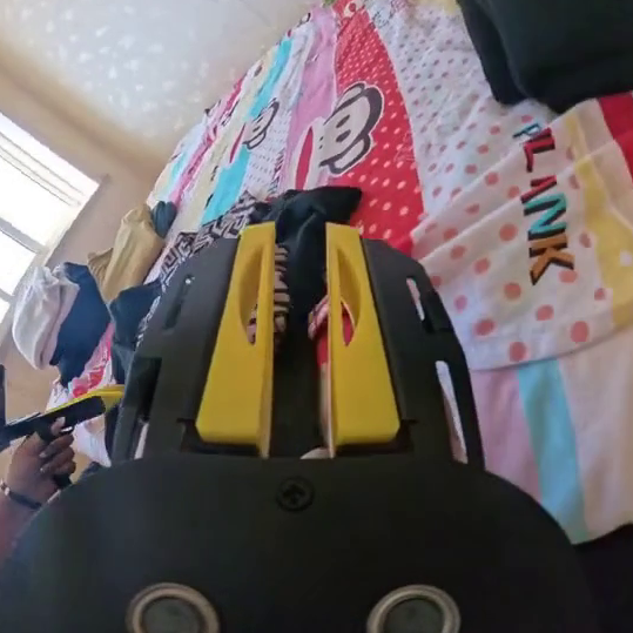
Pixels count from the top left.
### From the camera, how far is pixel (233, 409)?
6.8 cm

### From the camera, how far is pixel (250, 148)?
60.9 cm

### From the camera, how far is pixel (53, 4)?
81.6 cm

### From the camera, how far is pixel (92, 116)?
145.7 cm

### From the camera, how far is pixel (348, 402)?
7.1 cm

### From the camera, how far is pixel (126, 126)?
154.2 cm

